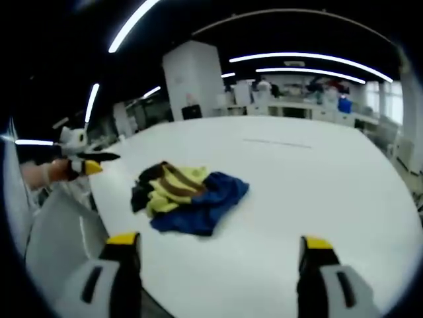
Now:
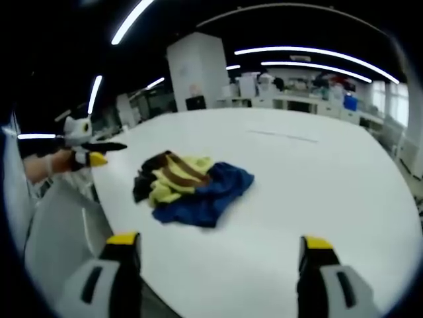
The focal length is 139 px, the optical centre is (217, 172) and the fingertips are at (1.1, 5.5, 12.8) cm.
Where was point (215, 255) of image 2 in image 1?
[213, 262]
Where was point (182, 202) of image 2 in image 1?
[179, 211]
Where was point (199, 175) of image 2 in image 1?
[195, 185]
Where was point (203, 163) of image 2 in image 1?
[198, 173]
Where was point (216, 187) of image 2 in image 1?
[212, 196]
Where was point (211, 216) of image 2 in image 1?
[208, 225]
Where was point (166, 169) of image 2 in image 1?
[163, 180]
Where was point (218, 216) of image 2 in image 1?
[214, 224]
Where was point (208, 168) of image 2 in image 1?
[204, 178]
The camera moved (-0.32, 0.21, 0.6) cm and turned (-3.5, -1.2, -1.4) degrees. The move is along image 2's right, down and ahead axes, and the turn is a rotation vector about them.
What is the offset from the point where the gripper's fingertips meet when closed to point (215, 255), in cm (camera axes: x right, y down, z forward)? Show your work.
Same point in image 1: (213, 262)
Lens distortion: too large to triangulate
Depth by eye: about 16.6 cm
Right of the camera: about -0.2 cm
Down from the camera: about 11.4 cm
From the fingertips = (right, down, depth) - fingertips = (-0.2, 11.4, 16.6) - (1.1, 5.5, 12.8) = (-1.3, 5.9, 3.8) cm
Between the fingers? no
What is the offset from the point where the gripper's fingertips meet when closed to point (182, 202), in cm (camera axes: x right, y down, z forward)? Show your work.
Same point in image 1: (179, 211)
Lens distortion: small
Corrected for the turn = (179, 211) rotated by (3.5, 1.2, 1.4) degrees = (182, 201)
Disparity in y = 201 - 202 = -1 px, too small to triangulate
Depth by eye: about 25.2 cm
Right of the camera: about -6.7 cm
Down from the camera: about 5.7 cm
From the fingertips = (right, down, depth) - fingertips = (-6.7, 5.7, 25.2) - (1.1, 5.5, 12.8) = (-7.8, 0.2, 12.4) cm
Between the fingers? no
